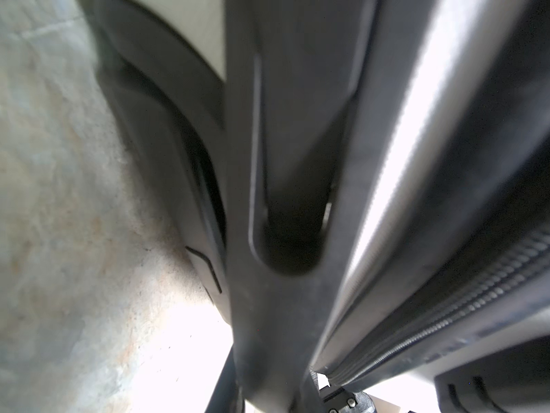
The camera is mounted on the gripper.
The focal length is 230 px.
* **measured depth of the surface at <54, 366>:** 62 mm
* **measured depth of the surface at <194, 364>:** 157 mm
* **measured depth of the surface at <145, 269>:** 94 mm
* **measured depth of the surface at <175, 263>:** 114 mm
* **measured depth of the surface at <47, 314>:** 59 mm
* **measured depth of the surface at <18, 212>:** 50 mm
